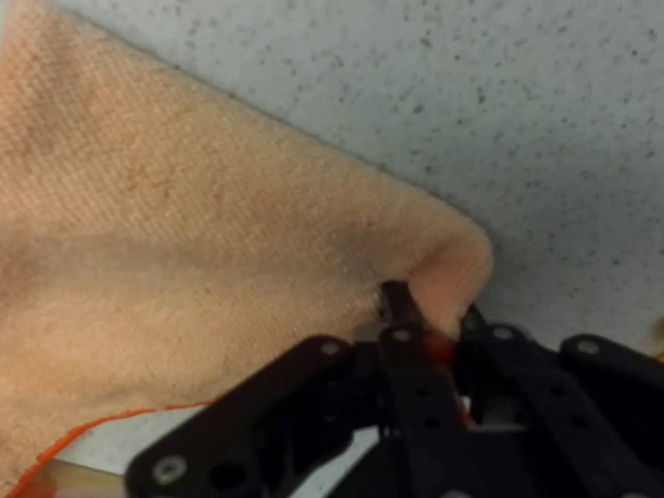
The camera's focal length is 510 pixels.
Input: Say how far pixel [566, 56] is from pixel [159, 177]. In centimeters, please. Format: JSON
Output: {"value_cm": 11.2}
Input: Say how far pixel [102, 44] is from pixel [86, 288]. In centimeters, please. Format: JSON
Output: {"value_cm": 7.6}
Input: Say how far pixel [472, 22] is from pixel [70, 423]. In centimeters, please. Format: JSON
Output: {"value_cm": 19.0}
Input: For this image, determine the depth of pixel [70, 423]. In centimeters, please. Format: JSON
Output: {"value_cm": 18.8}
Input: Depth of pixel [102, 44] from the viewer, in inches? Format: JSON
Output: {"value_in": 5.0}
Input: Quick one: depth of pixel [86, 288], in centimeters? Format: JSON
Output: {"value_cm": 16.1}
